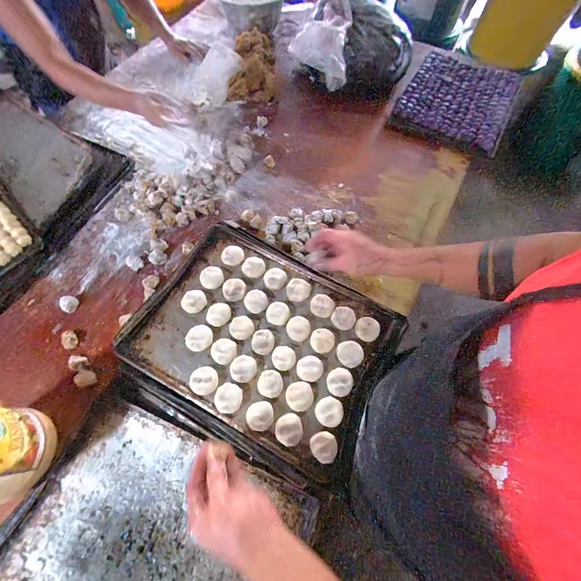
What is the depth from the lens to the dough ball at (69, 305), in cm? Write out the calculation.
Opposite edges: (58, 304), (79, 304)
Physical size across the view ≈ 4.7 cm
Size in the image = 79 − 58 = 21 px
Focal length ≈ 290 px
Depth = focal length × physical size / size in the image = 290 × 4.7 / 21 = 64.9 cm
